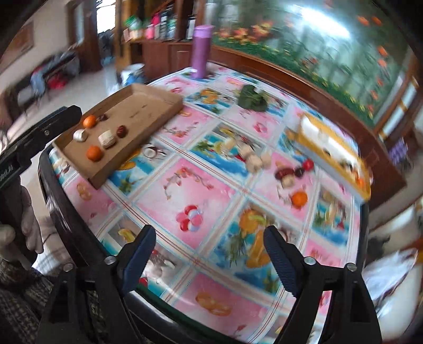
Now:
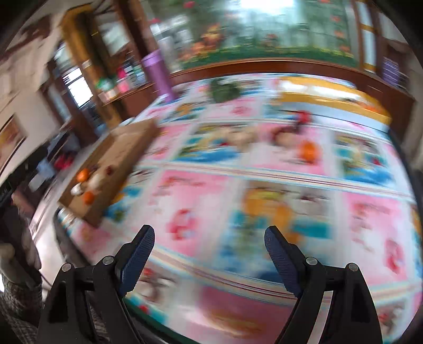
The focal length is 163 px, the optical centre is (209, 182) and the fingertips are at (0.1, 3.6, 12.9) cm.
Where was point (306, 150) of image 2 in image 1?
[298, 195]
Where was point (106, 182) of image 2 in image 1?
[117, 144]
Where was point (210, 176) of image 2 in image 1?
[220, 183]
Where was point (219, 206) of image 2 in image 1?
[222, 213]
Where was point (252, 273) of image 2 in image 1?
[235, 273]
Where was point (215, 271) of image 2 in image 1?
[208, 264]
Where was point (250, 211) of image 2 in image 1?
[244, 226]
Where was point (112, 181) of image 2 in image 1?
[126, 147]
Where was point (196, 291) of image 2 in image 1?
[191, 276]
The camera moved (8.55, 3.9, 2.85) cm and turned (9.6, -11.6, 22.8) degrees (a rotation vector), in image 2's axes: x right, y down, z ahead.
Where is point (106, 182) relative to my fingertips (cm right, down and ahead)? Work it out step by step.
Match in image 1: (117, 144)
Lens distortion: too large to triangulate
Depth ≈ 26.6 cm
Right of the camera ≈ -19.5 cm
Down from the camera ≈ 0.0 cm
From the fingertips = (right, down, depth) - fingertips = (-19.5, 0.0, 26.6) - (0.1, 3.6, 12.9) = (-19.6, -3.6, 13.7) cm
Is that point where the fingertips would close? no
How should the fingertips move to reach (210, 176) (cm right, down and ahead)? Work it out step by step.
Match in image 1: (220, 183)
Lens distortion: small
Corrected for the turn = (220, 183) rotated by (-9.6, 11.6, -22.8) degrees = (259, 199)
Shift in x = 259 - 210 = 49 px
Pixels from centre = 259 - 209 = 50 px
Depth = (focal length · move right - pixels from centre · move ahead) / shift = (163 · 8.55 - 50 · 2.85) / 49 = (1393.65 - 142.5) / 49 = 1251.15 / 49 = 25.5 cm
Right of the camera = (x - centre x) · depth / focal length = (210 - 209) · 25.5 / 163 = 0.2 cm
Down from the camera = (y - centre y) · depth / focal length = (176 - 182) · 25.5 / 163 = -0.9 cm
From the fingertips = (right, down, depth) - fingertips = (0.2, -0.9, 25.5) - (0.1, 3.6, 12.9) = (0.1, -4.5, 12.6) cm
Is that point where the fingertips would close? no
